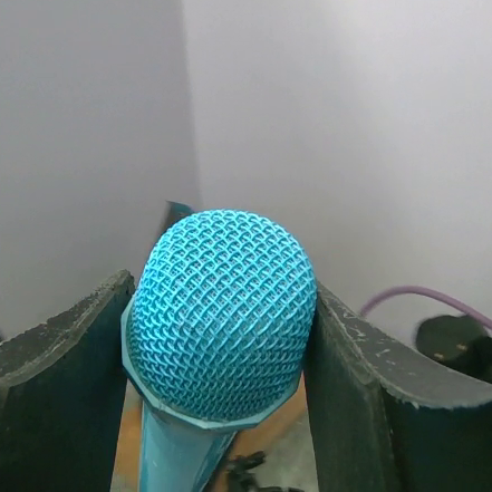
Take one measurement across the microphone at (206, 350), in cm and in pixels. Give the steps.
Physical size ≈ 4.3 cm
Edge pixels: (122, 350), (304, 350)
Size in pixels = 304 - 122 = 182 px
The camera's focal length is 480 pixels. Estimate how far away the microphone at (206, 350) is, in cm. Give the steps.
Distance = focal length × physical size / size in pixels = 480 × 4.3 / 182 = 11.3 cm
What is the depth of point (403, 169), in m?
0.812
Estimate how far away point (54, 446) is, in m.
0.077
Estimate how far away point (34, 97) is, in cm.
72.9
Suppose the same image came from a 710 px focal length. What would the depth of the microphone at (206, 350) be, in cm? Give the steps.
Distance = focal length × physical size / size in pixels = 710 × 4.3 / 182 = 16.8 cm
